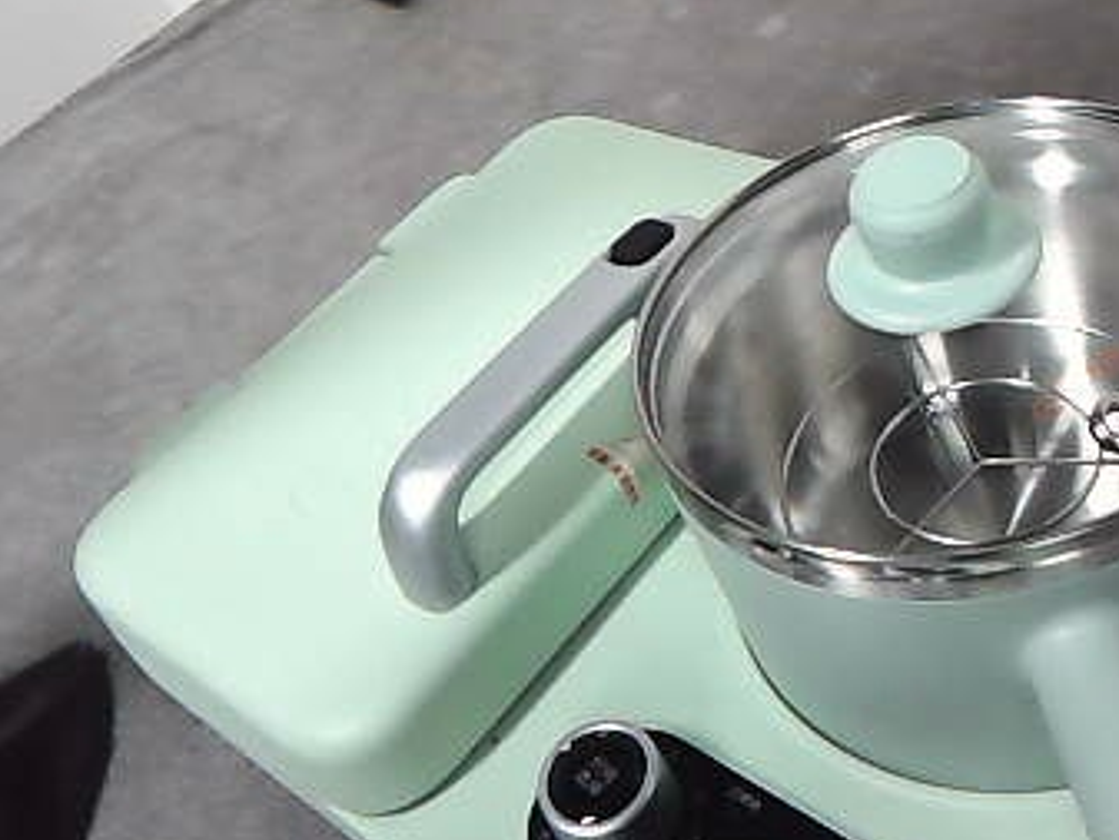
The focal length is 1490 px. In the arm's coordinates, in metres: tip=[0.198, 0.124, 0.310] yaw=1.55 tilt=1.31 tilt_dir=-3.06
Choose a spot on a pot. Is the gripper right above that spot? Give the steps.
Pot: pixel (974, 366)
Where the gripper would land: below the picture
Offset right in the picture ≈ 0.036 m
Offset up in the picture ≈ 0.214 m
Picture right, in the arm's axes = (cos(yaw), sin(yaw)) = (cos(1.55), sin(1.55)) = (0.021, 1.000)
Picture up, in the arm's axes = (-sin(yaw), cos(yaw)) = (-1.000, 0.021)
Move = offset right · picture right + offset up · picture up = 0.036 · (0.021, 1.000) + 0.214 · (-1.000, 0.021) = (-0.213, 0.040) m
Target = tip + move = (0.198, 0.124) + (-0.213, 0.040) = (-0.015, 0.164) m
Length of the move = √((-0.213)² + 0.040²) = 0.217 m
Lined up (within 0.02 m)? 0.217 ≥ 0.02, so no
